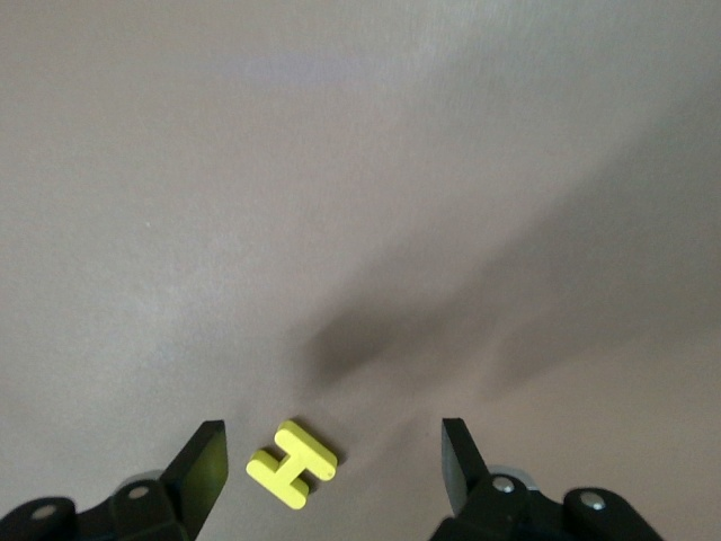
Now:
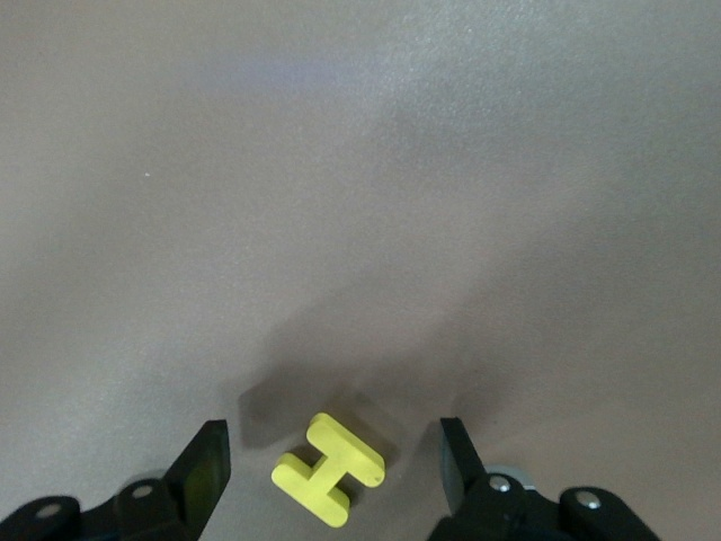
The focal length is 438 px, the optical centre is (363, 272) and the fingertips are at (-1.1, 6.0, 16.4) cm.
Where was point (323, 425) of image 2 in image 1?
[288, 431]
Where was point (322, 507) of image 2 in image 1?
[286, 494]
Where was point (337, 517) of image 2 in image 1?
[297, 502]
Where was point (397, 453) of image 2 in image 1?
[347, 454]
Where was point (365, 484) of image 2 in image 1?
[320, 477]
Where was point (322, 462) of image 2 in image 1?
[286, 460]
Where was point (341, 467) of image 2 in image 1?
[301, 464]
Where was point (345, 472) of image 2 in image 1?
[304, 468]
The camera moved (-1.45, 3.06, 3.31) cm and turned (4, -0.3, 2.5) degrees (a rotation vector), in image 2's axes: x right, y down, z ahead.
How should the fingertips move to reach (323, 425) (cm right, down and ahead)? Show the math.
Same point in image 1: (288, 431)
Lens distortion: small
With the camera's turn undone = (288, 431) rotated by (-4, 0.3, -2.5) degrees = (296, 470)
Shift in y = 470 − 425 = 45 px
Pixels from centre = 470 − 272 = 198 px
Depth = (focal length × move down − pixels from centre × move ahead) ÷ shift = (438 × 3.06 − 198 × 3.31) ÷ 45 = (1340.28 − 655.38) ÷ 45 = 684.9 ÷ 45 = 15.2 cm
Right of the camera = (x − centre x) × depth ÷ focal length = (323 − 363) × 15.2 ÷ 438 = -1.4 cm
Down from the camera = (y − centre y) × depth ÷ focal length = (425 − 272) × 15.2 ÷ 438 = 5.3 cm
From the fingertips = (right, down, depth) − fingertips = (-1.4, 5.3, 15.2) − (-1.1, 6.0, 16.4) = (-0.3, -0.7, -1.2) cm
Between the fingers? yes
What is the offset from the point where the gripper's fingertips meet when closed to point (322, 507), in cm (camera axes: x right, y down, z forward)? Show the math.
Same point in image 1: (286, 494)
Lens distortion: small
With the camera's turn undone = (286, 494) rotated by (-4, 0.3, -2.5) degrees = (296, 537)
Shift in y = 537 − 507 = 30 px
Pixels from centre = 537 − 272 = 265 px
Depth = (focal length × move down − pixels from centre × move ahead) ÷ shift = (438 × 3.06 − 265 × 3.31) ÷ 30 = (1340.28 − 877.15) ÷ 30 = 463.13 ÷ 30 = 15.4 cm
Right of the camera = (x − centre x) × depth ÷ focal length = (322 − 363) × 15.4 ÷ 438 = -1.4 cm
Down from the camera = (y − centre y) × depth ÷ focal length = (507 − 272) × 15.4 ÷ 438 = 8.3 cm
From the fingertips = (right, down, depth) − fingertips = (-1.4, 8.3, 15.4) − (-1.1, 6.0, 16.4) = (-0.3, 2.3, -1.0) cm
Between the fingers? no
